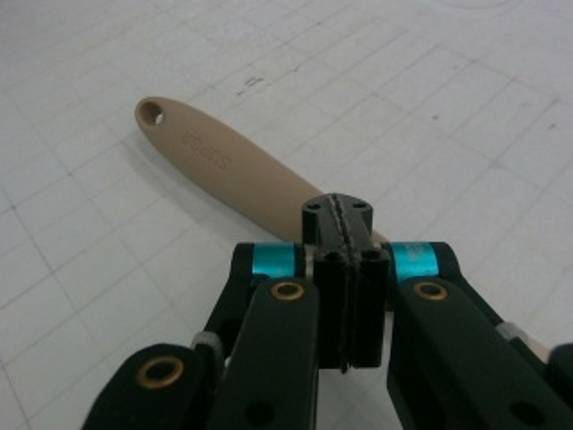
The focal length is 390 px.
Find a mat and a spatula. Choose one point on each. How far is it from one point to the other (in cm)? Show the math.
Mat: pixel (541, 135), depth ≈ 15.1 cm
Spatula: pixel (222, 165), depth ≈ 13.0 cm
Gap across the image ≈ 12.2 cm
Depth gap = 15.1 − 13.0 = 2.1 cm
Total distance = √(gap across the image² + depth gap²) = √(12.2² + 2.1²) = 12.4 cm
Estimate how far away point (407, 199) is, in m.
0.139
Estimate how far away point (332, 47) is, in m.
0.193
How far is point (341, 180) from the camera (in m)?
0.146
